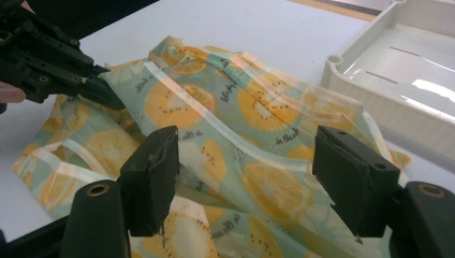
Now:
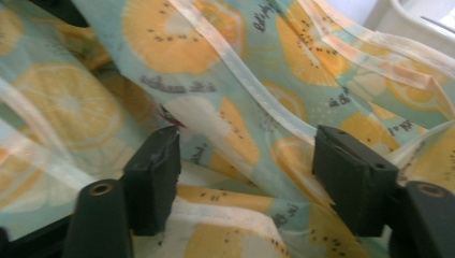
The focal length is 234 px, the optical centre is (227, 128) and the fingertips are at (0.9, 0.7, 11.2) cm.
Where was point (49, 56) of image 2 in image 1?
[103, 126]
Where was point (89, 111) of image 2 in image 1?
[125, 156]
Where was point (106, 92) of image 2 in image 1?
[136, 143]
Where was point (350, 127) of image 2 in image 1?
[293, 156]
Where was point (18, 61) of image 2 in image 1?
[86, 132]
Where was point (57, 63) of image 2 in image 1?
[107, 130]
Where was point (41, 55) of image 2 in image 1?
[98, 126]
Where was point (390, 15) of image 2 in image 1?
[332, 78]
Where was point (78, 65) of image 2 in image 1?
[119, 128]
